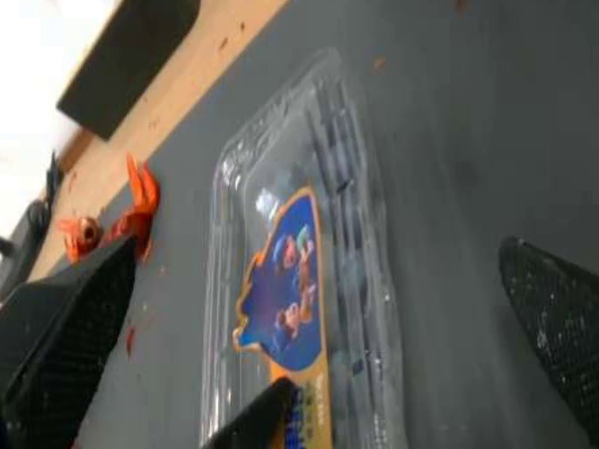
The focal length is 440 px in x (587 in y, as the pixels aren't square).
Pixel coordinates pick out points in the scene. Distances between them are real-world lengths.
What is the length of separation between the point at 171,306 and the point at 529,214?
27.6 centimetres

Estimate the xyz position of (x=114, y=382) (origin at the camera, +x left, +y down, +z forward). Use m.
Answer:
(0.165, 0.106, 0.383)

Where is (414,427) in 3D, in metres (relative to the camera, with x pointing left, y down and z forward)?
(-0.048, 0.063, 0.184)

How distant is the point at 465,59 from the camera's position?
0.778 ft

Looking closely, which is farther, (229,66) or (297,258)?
(229,66)

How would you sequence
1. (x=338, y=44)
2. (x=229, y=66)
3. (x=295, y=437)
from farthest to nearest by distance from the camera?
(x=229, y=66) → (x=338, y=44) → (x=295, y=437)

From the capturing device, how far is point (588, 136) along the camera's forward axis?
17.8 centimetres

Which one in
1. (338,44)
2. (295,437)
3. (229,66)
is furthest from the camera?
(229,66)

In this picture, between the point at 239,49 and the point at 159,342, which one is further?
the point at 239,49

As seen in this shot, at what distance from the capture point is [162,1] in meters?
0.528

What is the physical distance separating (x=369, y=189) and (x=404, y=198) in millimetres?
21

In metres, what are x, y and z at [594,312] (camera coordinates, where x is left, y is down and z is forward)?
(-0.056, 0.013, 0.085)

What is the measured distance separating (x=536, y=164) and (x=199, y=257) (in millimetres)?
255

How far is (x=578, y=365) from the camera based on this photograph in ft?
0.298

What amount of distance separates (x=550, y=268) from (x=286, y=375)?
0.147m

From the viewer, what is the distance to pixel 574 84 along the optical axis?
0.189 metres

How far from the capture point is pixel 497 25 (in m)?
0.230

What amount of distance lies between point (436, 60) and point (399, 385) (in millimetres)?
140

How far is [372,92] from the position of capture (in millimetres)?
282

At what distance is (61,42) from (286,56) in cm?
45.8

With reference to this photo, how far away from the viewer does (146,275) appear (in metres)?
0.417

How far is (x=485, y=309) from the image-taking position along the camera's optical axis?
0.593 ft
